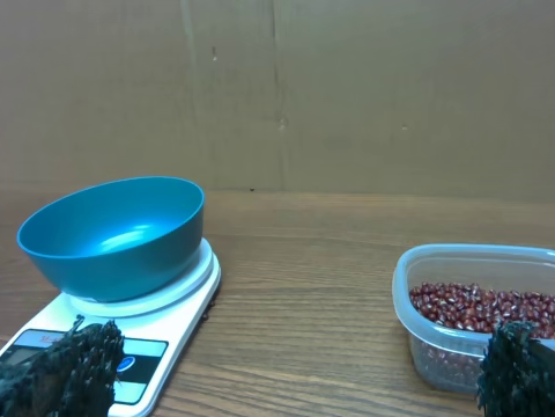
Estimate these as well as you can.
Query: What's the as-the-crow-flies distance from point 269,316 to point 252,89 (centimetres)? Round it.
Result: ~37 cm
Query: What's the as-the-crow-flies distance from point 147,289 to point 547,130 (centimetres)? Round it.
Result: ~56 cm
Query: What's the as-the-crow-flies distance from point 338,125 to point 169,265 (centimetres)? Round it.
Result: ~35 cm
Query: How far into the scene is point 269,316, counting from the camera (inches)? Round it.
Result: ~15 in
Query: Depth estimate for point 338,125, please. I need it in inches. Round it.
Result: ~23 in
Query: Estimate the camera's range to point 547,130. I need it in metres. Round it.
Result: ~0.50 m
